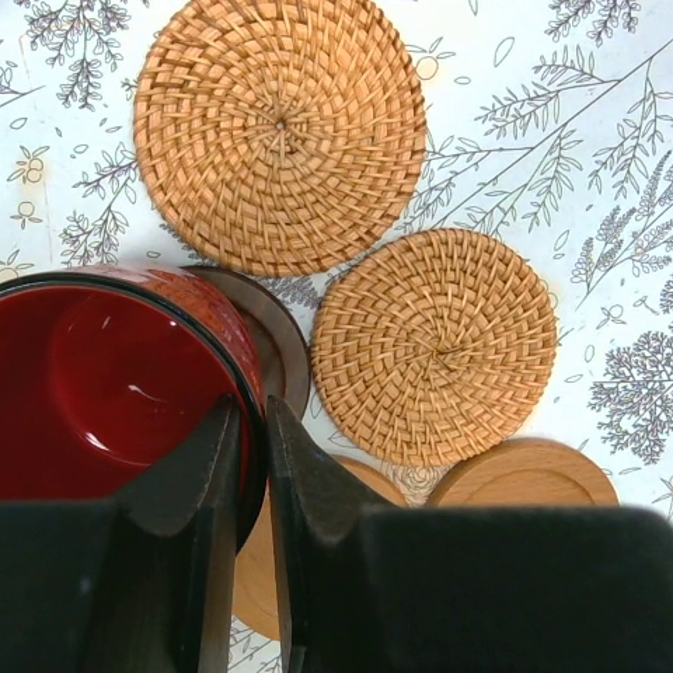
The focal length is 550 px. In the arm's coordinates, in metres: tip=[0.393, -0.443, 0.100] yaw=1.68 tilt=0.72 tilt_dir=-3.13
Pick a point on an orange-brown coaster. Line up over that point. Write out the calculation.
Orange-brown coaster: at (543, 473)
Where the gripper would land: (254, 407)
Error right in the image: about 0.129 m
Error up in the image: about -0.050 m
Image right, in the arm's axes = (cos(yaw), sin(yaw)) = (cos(1.68), sin(1.68)) = (-0.109, 0.994)
Image up, in the arm's axes = (-sin(yaw), cos(yaw)) = (-0.994, -0.109)
Move = error right * image right + error up * image up = 0.129 * (-0.109, 0.994) + (-0.050) * (-0.994, -0.109) = (0.036, 0.134) m
Goal = tip + move = (0.393, -0.443) + (0.036, 0.134) = (0.429, -0.309) m
Length of the move = sqrt(0.036^2 + 0.134^2) = 0.139 m
Lined up before moving (within 0.02 m)? 0.139 >= 0.02, so no
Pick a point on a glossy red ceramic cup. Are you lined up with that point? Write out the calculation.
Glossy red ceramic cup: at (63, 379)
Where the gripper would land: (254, 407)
Error right in the image: about -0.059 m
Error up in the image: about 0.000 m
Image right, in the arm's axes = (cos(yaw), sin(yaw)) = (cos(1.68), sin(1.68)) = (-0.109, 0.994)
Image up, in the arm's axes = (-sin(yaw), cos(yaw)) = (-0.994, -0.109)
Move = error right * image right + error up * image up = -0.059 * (-0.109, 0.994) + 0.000 * (-0.994, -0.109) = (0.006, -0.059) m
Goal = tip + move = (0.393, -0.443) + (0.006, -0.059) = (0.399, -0.502) m
Length of the move = sqrt(0.006^2 + (-0.059)^2) = 0.059 m
Lined up (within 0.02 m)? 0.059 >= 0.02, so no
